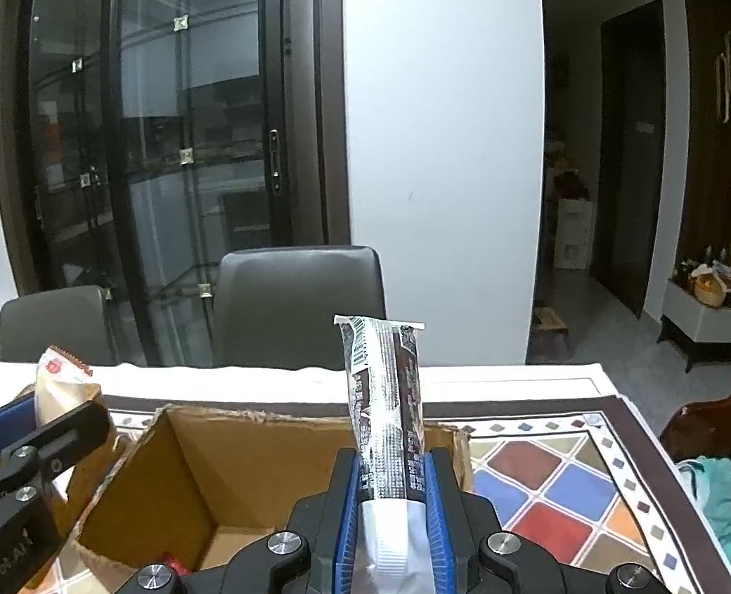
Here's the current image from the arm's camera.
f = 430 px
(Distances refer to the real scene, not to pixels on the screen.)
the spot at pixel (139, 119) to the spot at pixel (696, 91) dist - 2.6 m
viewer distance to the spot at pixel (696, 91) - 1.6 m
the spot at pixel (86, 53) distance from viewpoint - 1.3 m
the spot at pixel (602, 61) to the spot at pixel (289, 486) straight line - 3.5 m
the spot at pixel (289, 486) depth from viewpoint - 0.3 m
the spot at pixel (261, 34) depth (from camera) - 1.2 m
